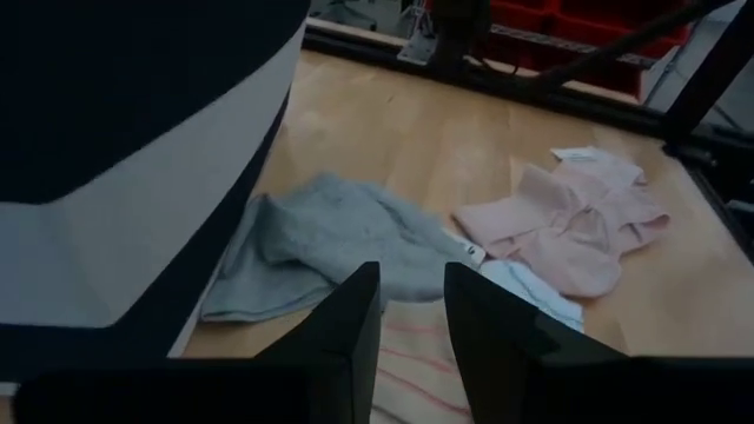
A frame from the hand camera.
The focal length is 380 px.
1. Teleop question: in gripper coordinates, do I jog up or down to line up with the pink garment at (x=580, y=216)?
down
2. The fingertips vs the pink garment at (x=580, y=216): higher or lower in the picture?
lower
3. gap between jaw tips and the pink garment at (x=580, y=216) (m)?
about 0.331 m
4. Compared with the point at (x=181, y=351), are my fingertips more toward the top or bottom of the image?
top
